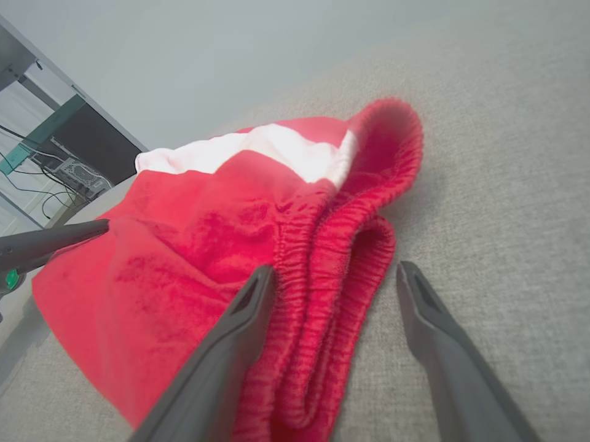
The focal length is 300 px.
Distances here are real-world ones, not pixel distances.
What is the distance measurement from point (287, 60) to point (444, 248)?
2.072 ft

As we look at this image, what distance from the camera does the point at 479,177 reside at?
0.111 metres

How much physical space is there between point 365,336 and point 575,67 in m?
0.146

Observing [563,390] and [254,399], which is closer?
[563,390]

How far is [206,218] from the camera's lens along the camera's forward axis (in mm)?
139

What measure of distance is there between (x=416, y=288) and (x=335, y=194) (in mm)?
45

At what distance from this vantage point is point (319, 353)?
95mm

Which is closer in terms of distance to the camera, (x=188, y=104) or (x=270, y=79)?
(x=270, y=79)

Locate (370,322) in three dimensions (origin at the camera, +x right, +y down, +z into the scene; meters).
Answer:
(0.026, 0.035, 0.101)

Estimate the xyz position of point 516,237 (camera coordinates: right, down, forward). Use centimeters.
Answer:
(7.1, 0.5, 8.9)

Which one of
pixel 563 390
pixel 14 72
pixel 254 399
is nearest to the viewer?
pixel 563 390

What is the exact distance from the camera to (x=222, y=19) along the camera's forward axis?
24.01 inches

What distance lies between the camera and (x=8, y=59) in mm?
1190

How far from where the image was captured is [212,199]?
0.472 feet

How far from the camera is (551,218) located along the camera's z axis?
0.086 metres

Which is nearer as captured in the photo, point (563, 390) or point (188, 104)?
point (563, 390)

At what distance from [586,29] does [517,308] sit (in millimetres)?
151

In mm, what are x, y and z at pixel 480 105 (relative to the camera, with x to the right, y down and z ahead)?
(87, -55, 137)

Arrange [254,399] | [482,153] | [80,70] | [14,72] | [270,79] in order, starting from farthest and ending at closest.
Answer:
[14,72], [80,70], [270,79], [482,153], [254,399]

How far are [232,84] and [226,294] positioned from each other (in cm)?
67.4

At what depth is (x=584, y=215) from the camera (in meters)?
0.081

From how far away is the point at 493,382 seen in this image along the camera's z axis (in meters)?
0.057

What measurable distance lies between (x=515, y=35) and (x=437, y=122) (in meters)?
0.079
